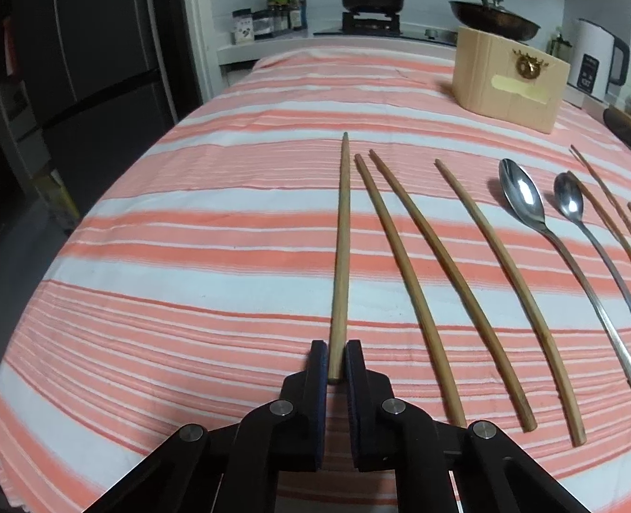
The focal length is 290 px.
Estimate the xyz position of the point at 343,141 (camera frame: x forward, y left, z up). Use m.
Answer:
(0.261, -0.026, 0.109)

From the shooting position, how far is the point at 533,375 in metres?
0.10

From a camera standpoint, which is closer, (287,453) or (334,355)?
(287,453)

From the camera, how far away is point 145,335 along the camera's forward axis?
13.6 cm

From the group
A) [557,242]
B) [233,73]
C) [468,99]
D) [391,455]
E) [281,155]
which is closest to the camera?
[391,455]

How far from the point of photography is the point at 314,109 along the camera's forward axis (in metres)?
0.33

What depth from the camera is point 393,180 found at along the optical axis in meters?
0.21

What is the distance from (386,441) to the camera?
0.07 meters

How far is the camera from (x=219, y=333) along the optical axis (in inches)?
5.37

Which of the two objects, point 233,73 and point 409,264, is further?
point 233,73

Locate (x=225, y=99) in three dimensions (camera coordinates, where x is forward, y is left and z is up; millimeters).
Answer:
(411, 147, 255)

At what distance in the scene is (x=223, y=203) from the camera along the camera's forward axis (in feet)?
0.69

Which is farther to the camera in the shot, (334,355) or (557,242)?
(557,242)

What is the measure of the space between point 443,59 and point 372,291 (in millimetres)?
693

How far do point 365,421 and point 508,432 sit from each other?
0.08m

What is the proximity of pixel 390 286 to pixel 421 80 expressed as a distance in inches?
18.38

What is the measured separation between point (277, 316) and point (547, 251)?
0.18 m

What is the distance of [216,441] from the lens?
0.218 feet

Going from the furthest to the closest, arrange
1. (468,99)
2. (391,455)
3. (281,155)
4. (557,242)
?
(468,99) → (281,155) → (557,242) → (391,455)

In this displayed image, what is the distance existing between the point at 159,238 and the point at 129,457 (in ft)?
0.47

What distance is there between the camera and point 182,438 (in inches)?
2.43

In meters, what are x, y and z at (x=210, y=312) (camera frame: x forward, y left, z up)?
(0.145, 0.056, -0.029)

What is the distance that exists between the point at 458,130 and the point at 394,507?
0.34 metres
